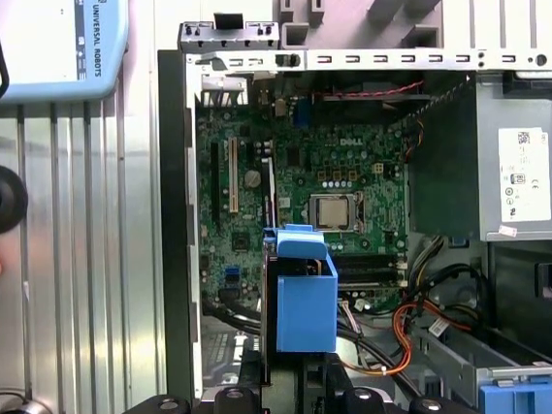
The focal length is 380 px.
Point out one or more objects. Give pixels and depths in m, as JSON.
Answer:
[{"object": "motherboard", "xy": [347, 184], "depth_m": 0.447}, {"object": "blue carrier", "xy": [306, 302], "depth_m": 0.126}]

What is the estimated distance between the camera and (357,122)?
0.400 metres

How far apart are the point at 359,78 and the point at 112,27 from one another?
0.288 metres

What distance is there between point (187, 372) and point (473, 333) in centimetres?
31.5

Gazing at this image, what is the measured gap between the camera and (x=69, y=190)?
45.6 cm

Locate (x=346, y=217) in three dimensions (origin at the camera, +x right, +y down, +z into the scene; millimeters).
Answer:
(82, 13, 449)

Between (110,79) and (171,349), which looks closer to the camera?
(171,349)

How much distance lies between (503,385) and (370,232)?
0.201 metres

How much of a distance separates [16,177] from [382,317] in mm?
468

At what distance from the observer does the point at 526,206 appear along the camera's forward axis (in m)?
0.320

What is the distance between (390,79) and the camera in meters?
0.313

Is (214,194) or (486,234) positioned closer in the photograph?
(486,234)

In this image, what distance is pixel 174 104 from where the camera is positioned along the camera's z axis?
0.293m

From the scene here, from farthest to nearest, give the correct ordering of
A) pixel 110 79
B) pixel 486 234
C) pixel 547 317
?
pixel 110 79, pixel 547 317, pixel 486 234

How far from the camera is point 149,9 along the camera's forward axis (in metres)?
0.465

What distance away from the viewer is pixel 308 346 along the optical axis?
4.96 inches

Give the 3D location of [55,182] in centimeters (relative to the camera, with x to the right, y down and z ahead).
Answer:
(-26.5, -2.9, 45.5)

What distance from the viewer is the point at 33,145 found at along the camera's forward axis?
1.491 ft
